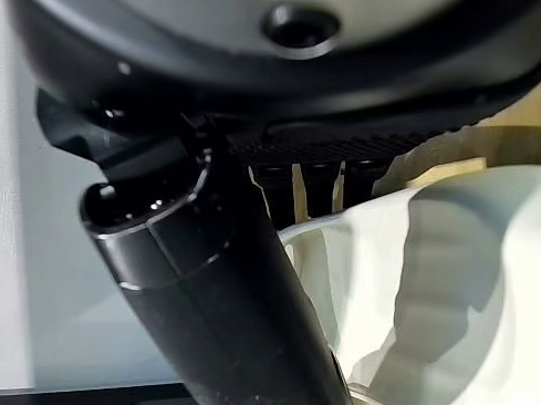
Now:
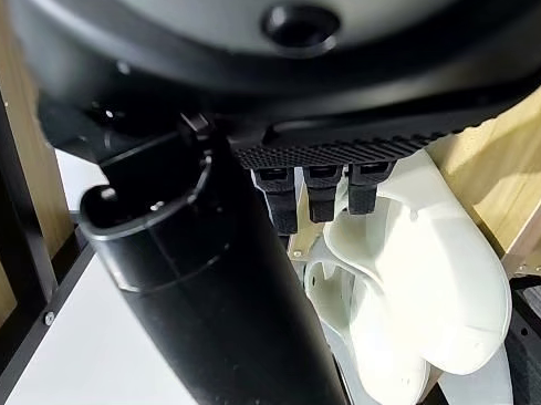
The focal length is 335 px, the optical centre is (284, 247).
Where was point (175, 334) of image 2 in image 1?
on the gripper
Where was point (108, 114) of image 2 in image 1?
on the gripper
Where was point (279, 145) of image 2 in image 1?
on the gripper
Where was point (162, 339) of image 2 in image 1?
on the gripper
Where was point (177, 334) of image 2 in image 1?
on the gripper
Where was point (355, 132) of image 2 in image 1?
on the gripper
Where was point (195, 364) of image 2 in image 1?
on the gripper
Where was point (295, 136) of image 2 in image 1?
on the gripper
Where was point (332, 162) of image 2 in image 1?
on the gripper
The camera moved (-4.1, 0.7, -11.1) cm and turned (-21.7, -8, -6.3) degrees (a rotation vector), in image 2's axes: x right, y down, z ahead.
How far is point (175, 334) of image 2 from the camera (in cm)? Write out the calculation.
Match in image 1: it moves with the camera, so can't triangulate
Estimated depth ~ 6.1 cm
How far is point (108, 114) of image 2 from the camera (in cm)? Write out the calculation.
Match in image 1: it moves with the camera, so can't triangulate
Estimated depth ~ 5.4 cm
